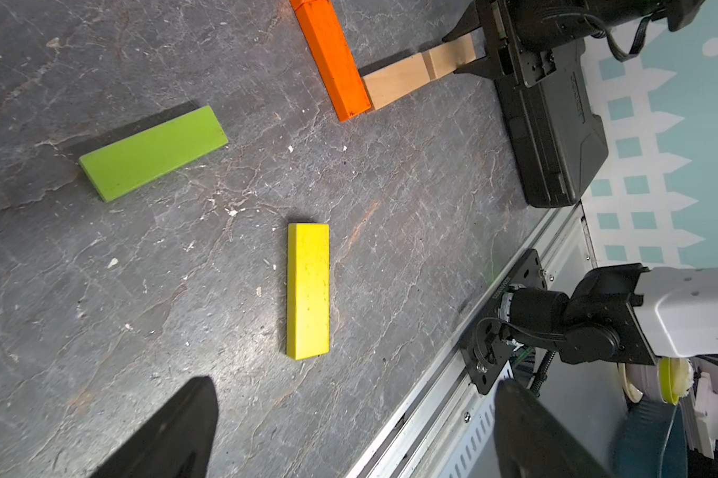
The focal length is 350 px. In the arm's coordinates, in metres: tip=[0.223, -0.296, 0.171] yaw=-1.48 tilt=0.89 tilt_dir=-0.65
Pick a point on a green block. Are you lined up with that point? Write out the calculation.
Green block: at (151, 151)
Going straight down, the gripper lands at: (188, 318)
Gap right in the picture ≈ -0.028 m
Gap up in the picture ≈ 0.090 m
Picture right, in the arm's axes = (cos(yaw), sin(yaw)) = (cos(-1.48), sin(-1.48)) = (0.091, -0.996)
Picture up, in the arm's axes = (-sin(yaw), cos(yaw)) = (0.996, 0.091)
Move = gap right × picture right + gap up × picture up = -0.028 × (0.091, -0.996) + 0.090 × (0.996, 0.091) = (0.087, 0.036) m
Goal = tip + move = (0.223, -0.296) + (0.087, 0.036) = (0.310, -0.260) m
Distance to move = √(0.087² + 0.036²) = 0.094 m
Lined up (within 0.02 m)? 0.094 ≥ 0.02, so no
